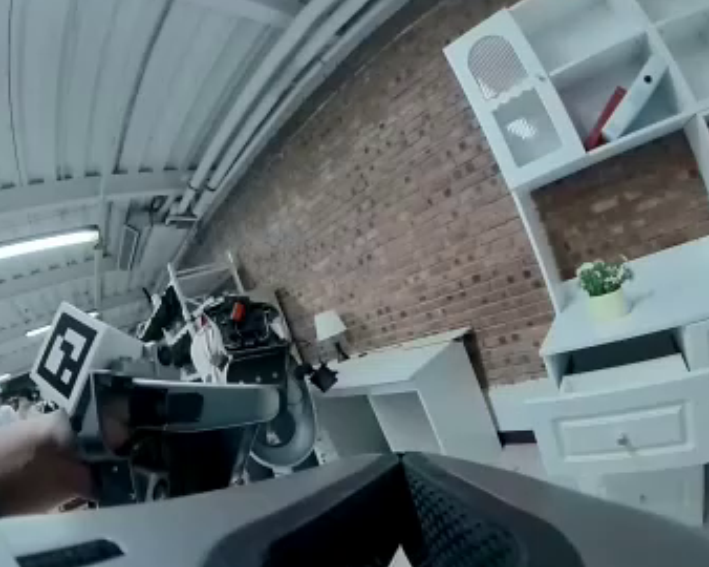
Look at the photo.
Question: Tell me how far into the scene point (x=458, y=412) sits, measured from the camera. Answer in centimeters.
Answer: 135 cm.

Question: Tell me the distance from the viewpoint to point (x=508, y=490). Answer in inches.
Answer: 3 in.

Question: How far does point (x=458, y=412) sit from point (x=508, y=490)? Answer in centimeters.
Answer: 145 cm.

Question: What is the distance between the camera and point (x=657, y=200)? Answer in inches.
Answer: 36 in.

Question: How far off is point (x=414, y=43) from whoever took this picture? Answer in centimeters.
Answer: 150 cm.

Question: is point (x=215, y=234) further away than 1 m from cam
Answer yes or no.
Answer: Yes.

